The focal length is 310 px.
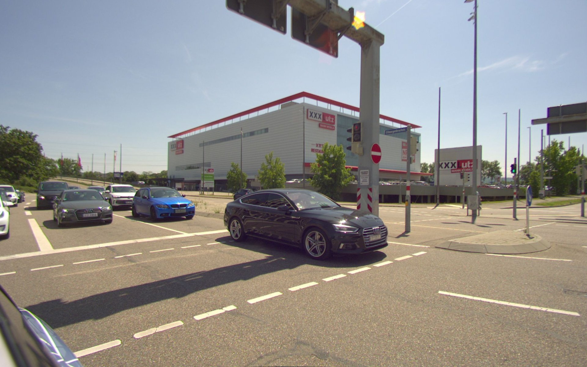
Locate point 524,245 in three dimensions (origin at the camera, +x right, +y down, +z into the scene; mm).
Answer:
(5385, 1395, 6973)

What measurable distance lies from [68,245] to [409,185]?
10.0 m

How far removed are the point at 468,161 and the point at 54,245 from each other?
36.3 meters

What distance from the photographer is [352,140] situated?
9281mm

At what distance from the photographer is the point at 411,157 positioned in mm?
10103

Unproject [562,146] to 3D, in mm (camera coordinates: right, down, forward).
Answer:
(50230, -6516, 55984)

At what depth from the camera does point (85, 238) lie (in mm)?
8958

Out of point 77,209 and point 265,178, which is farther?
point 265,178

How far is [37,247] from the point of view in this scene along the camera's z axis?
7.63m

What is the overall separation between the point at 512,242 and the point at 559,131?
17.3 meters

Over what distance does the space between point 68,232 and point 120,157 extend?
7164 cm

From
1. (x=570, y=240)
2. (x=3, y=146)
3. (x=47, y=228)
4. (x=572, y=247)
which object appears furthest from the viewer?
(x=3, y=146)

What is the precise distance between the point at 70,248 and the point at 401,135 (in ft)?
33.4

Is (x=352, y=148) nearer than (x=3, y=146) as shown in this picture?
Yes

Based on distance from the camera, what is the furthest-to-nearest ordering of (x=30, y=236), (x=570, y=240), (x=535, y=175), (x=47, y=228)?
(x=535, y=175) > (x=47, y=228) > (x=30, y=236) > (x=570, y=240)

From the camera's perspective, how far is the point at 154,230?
1048 cm

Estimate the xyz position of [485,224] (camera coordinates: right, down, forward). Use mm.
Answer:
(8556, 1798, 13250)

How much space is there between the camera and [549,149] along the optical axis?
189ft

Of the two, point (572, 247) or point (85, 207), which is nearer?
point (572, 247)

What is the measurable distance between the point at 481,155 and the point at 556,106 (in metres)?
13.9

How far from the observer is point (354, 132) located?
349 inches

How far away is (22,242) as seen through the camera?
334 inches

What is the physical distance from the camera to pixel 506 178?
173 feet
